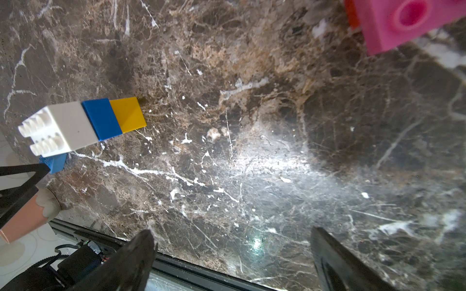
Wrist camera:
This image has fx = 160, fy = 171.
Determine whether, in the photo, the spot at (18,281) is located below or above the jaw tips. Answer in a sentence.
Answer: The spot at (18,281) appears below the jaw tips in the photo.
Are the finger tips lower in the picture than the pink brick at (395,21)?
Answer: Yes.
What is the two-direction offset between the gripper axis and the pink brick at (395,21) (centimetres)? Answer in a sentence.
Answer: In the tool frame, pointing the fingers straight at the pink brick at (395,21) calls for a shift of 5.8 cm to the right and 9.9 cm up.
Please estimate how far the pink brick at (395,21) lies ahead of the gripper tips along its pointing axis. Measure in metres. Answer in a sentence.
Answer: The approach-axis offset between the TCP and the pink brick at (395,21) is 0.009 m.
